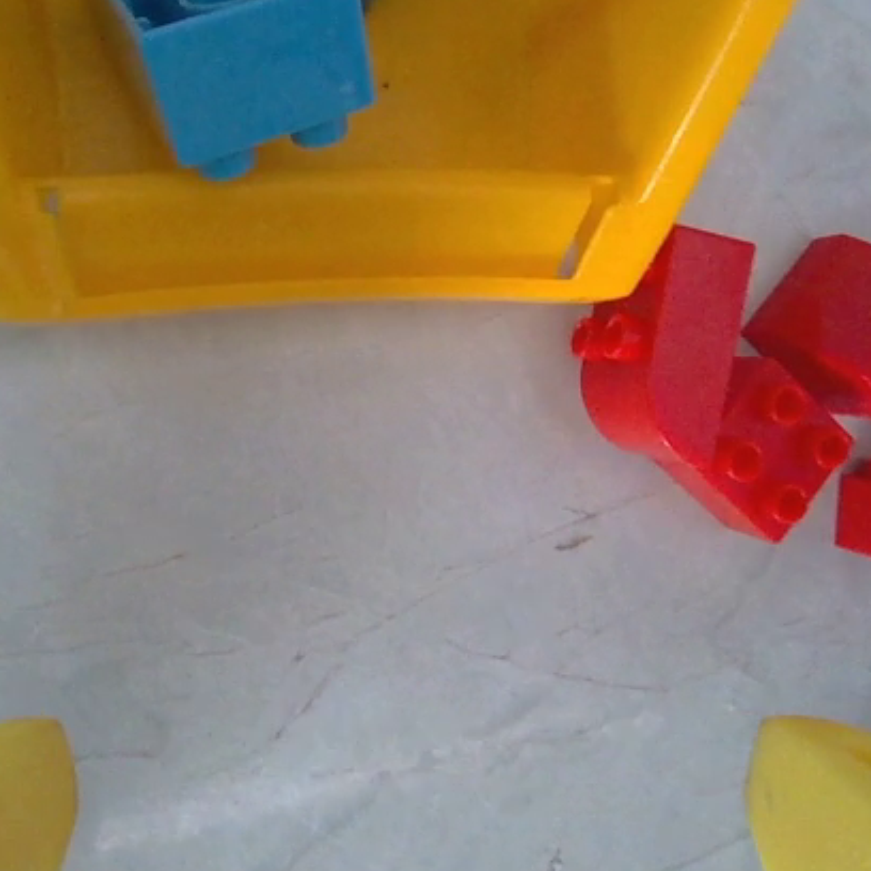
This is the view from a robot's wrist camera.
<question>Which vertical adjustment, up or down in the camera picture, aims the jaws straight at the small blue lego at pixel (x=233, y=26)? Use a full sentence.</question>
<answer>In the wrist camera image, pointing straight at the small blue lego at pixel (x=233, y=26) requires the gripper to move up.</answer>
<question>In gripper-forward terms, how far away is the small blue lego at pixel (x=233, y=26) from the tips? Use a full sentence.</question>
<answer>To be level with the small blue lego at pixel (x=233, y=26), the gripper must still advance 0.059 meters.</answer>
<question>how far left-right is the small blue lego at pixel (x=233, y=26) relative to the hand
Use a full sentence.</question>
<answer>Seen from the wrist camera, the small blue lego at pixel (x=233, y=26) is offset from the fingertips by 0.024 meters to the left.</answer>
